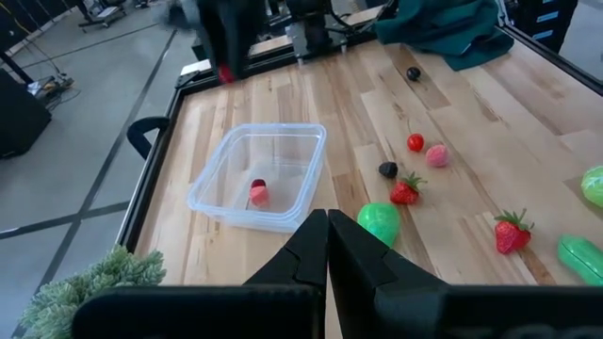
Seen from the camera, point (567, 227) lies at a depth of 33 centimeters.
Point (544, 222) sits 34 centimeters from the camera.
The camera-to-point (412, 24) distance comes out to 62 centimeters.
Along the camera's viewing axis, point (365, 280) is 6 centimeters out.
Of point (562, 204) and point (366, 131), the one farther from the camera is point (366, 131).
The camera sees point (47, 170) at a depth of 244 centimeters.
